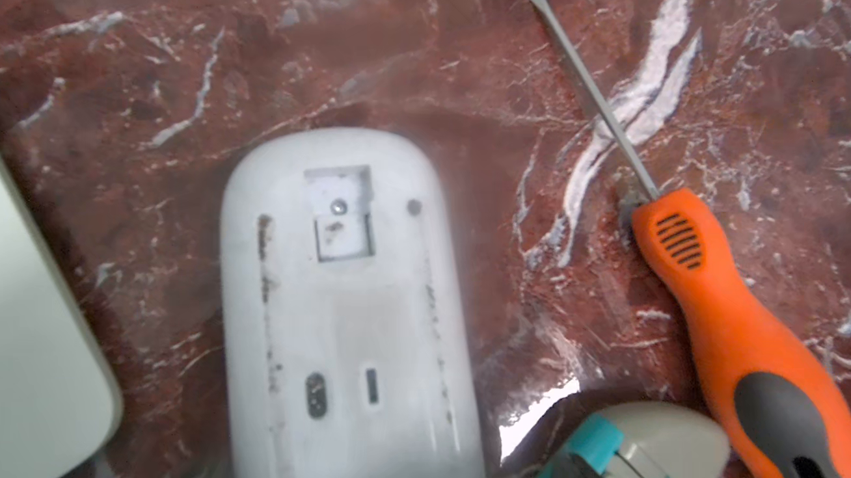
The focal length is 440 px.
In the tool frame, where vertically is the orange screwdriver seen at (780, 410) compared with the gripper's line of pointing, in millimetres?
up: 4

Approach-axis distance from fingertips to the orange screwdriver seen at (780, 410), please. Answer in millimetres. Digits only.
11

how far left-right is the orange screwdriver seen at (780, 410) relative to the hand
Answer in millimetres.
right: 93

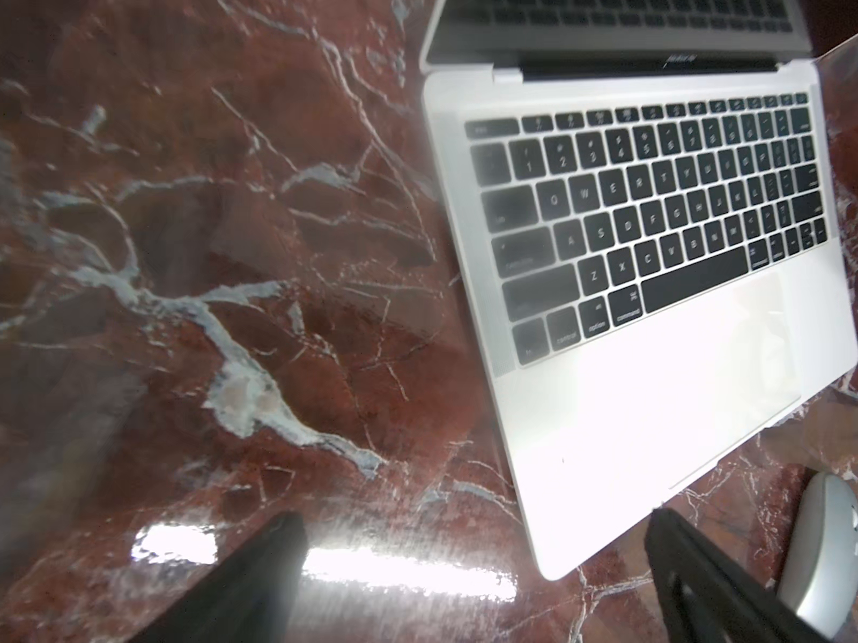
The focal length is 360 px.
In the tool frame, where vertically is the white mouse seen at (819, 583) compared with the gripper's line of pointing, in millimetres?
down: 163

Approach-axis distance from fingertips to the white mouse seen at (819, 583), please. Answer in millimetres. Digits only.
74

how far left-right is the white mouse seen at (819, 583) relative to the hand
Answer in millimetres.
right: 226

